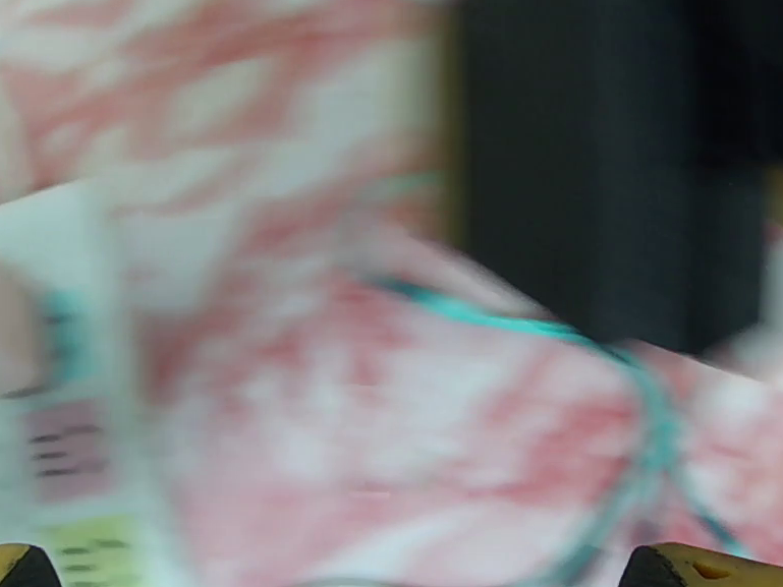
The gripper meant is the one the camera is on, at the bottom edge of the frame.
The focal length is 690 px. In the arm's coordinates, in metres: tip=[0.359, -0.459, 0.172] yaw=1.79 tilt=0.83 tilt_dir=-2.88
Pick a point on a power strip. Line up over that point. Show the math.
Power strip: at (57, 470)
Spot straight below the gripper: (317, 528)
Gap right in the picture ≈ -0.091 m
Gap up in the picture ≈ 0.018 m
Picture right, in the arm's axes = (cos(yaw), sin(yaw)) = (cos(1.79), sin(1.79)) = (-0.217, 0.976)
Picture up, in the arm's axes = (-sin(yaw), cos(yaw)) = (-0.976, -0.217)
Move = gap right * picture right + gap up * picture up = -0.091 * (-0.217, 0.976) + 0.018 * (-0.976, -0.217) = (0.002, -0.093) m
New position = tip + move = (0.359, -0.459) + (0.002, -0.093) = (0.361, -0.552) m
Distance to move = sqrt(0.002^2 + (-0.093)^2) = 0.093 m
Lined up to begin with (within 0.02 m)? 0.093 >= 0.02, so no
